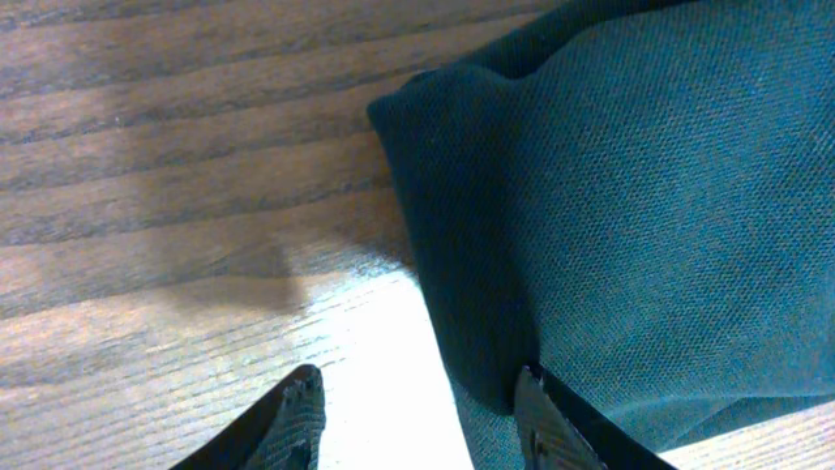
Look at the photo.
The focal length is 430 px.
Horizontally, the garment at pixel [609, 152] is offset from the gripper to the right.
Projected onto the approach axis, the distance from the fingertips to the garment at pixel [609, 152] comes to 1.8 centimeters.
The TCP, moving up or down in the tool frame to center on the garment at pixel [609, 152], needs to go 4.9 centimeters up.
